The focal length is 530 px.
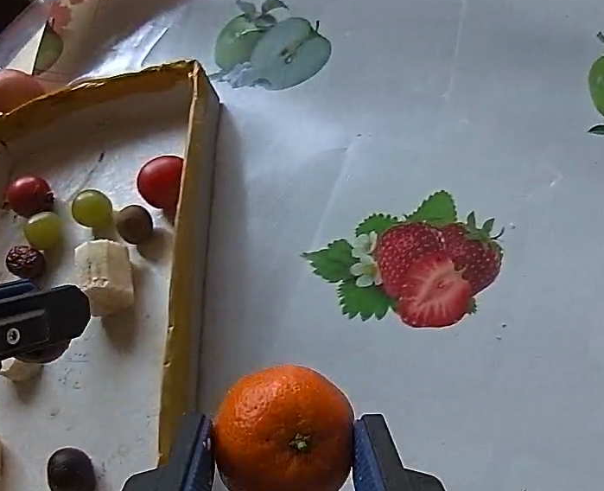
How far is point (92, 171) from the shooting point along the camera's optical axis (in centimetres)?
34.7

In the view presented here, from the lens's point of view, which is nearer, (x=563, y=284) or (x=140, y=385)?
(x=563, y=284)

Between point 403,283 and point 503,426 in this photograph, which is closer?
point 503,426

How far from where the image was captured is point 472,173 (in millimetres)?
270

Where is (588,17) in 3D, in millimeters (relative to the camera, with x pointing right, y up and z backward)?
(182, 149, -283)

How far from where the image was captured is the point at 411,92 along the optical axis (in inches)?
11.93

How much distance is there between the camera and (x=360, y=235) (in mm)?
269

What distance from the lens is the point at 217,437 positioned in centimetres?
11.5

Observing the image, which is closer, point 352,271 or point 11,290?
point 11,290

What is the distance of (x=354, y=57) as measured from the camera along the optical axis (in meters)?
0.326

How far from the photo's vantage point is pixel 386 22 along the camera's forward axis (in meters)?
0.326

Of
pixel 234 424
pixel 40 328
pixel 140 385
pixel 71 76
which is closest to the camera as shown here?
pixel 234 424

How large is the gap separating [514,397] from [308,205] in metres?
0.146

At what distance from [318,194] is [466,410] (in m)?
0.139

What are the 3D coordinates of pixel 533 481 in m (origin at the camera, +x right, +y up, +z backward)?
(0.095, -0.092, -0.185)

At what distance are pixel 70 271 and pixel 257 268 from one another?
124 millimetres

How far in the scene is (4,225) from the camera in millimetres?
347

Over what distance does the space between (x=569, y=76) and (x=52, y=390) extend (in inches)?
13.67

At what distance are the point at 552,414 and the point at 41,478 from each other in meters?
0.253

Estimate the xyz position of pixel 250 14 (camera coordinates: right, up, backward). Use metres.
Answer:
(-0.037, 0.172, -0.367)

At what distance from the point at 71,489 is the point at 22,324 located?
0.109 m

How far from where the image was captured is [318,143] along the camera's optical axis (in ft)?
1.008

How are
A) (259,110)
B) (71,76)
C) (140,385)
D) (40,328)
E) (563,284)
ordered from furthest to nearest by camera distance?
(71,76)
(259,110)
(140,385)
(563,284)
(40,328)
